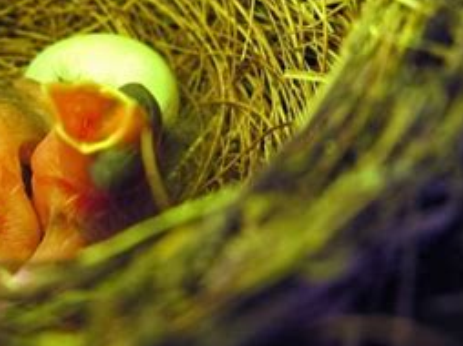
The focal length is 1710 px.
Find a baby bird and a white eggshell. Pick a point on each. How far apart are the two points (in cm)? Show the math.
Baby bird: pixel (15, 172), depth ≈ 24.2 cm
White eggshell: pixel (108, 66), depth ≈ 24.5 cm
Difference in the image plane ≈ 2.0 cm
Depth difference = 24.5 - 24.2 = 0.3 cm
Total distance = sqrt(difference in the image plane^2 + depth difference^2) = sqrt(2.0^2 + 0.3^2) = 2.0 cm
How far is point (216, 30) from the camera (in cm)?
25.2
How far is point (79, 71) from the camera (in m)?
0.248
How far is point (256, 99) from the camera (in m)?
0.242
